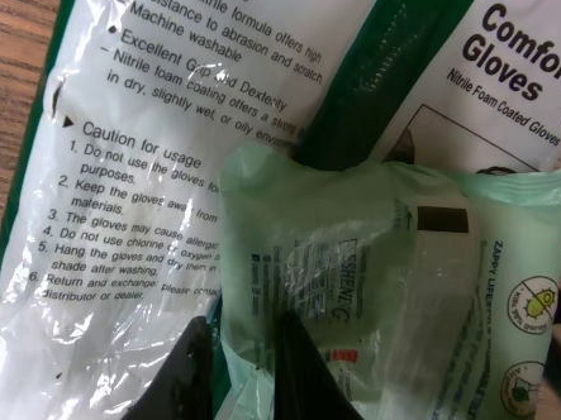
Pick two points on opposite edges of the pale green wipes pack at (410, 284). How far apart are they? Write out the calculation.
Actual size ≈ 7.2 cm
Edges: (223, 281), (556, 288)
Size in pixels = √((556 - 223)² + (288 - 281)²) = 333 px
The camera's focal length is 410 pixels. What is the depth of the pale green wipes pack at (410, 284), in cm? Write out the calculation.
Distance from the camera = focal length × actual size / size in pixels = 410 × 7.2 / 333 = 8.9 cm
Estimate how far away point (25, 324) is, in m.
0.091
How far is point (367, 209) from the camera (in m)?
0.086
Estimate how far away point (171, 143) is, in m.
0.083
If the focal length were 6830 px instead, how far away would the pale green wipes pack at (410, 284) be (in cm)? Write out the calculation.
Distance from the camera = focal length × actual size / size in pixels = 6830 × 7.2 / 333 = 147.7 cm
